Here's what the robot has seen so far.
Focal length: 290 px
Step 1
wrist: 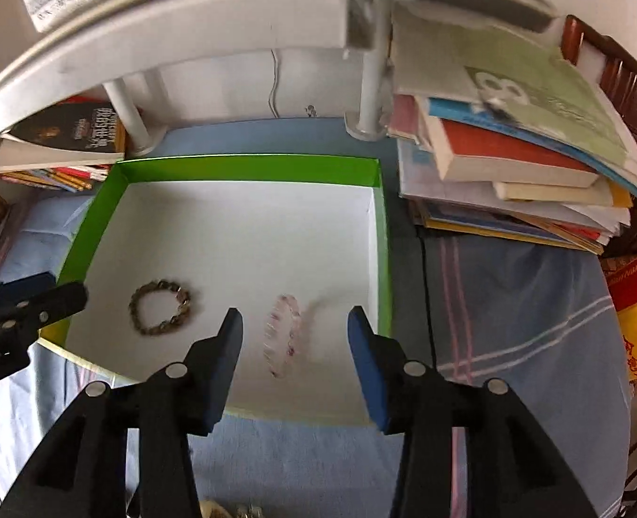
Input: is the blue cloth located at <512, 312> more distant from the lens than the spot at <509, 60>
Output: yes
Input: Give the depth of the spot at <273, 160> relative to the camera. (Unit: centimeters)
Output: 24.4
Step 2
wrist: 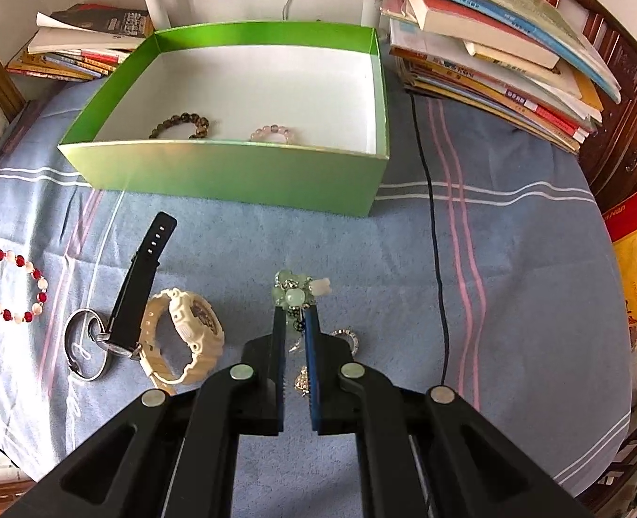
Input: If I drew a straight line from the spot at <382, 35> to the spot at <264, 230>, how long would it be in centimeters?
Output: 38.0
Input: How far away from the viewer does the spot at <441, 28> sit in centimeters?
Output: 18.6
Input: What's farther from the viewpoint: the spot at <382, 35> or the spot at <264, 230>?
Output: spot at <382, 35>
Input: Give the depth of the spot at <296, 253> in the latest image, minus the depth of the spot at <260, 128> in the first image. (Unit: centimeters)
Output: -16.8
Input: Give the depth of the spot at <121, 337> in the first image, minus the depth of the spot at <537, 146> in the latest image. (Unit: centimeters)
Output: -4.7
